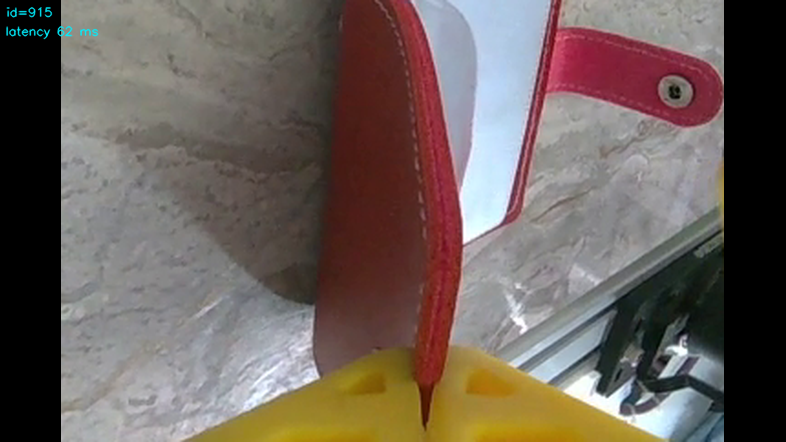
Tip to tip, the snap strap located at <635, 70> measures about 1.9 inches.
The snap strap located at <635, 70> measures 0.8 inches across.
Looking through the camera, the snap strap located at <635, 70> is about 7.9 inches away.
